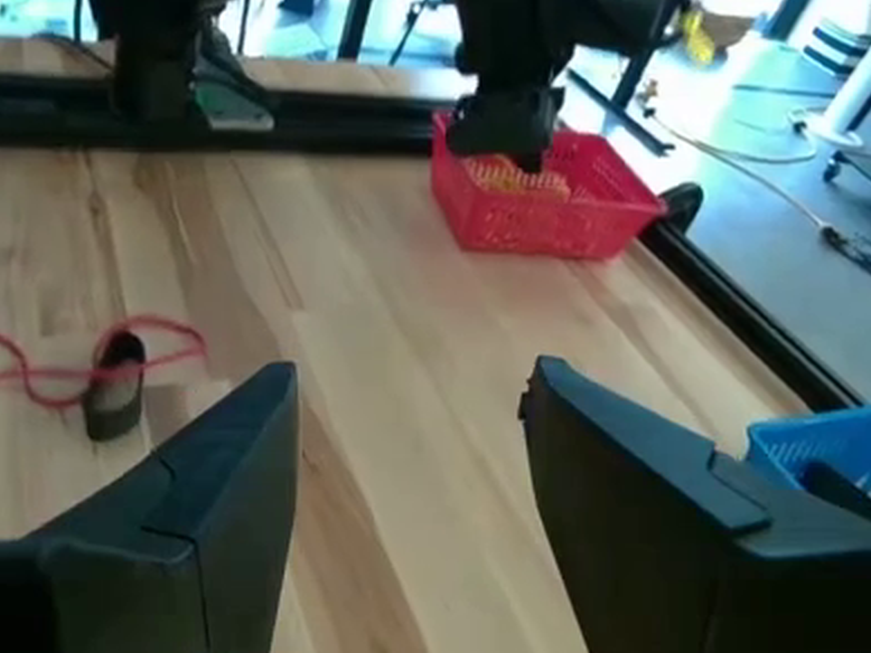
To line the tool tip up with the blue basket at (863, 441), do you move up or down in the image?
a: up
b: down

b

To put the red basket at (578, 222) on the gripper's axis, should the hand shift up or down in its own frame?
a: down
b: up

a

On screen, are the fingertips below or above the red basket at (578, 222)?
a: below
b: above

a

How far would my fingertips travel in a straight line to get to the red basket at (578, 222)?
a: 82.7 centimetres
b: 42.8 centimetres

b

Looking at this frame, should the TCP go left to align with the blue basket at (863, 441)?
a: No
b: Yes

a

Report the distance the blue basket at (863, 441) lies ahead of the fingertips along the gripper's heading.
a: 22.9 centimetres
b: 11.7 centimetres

a

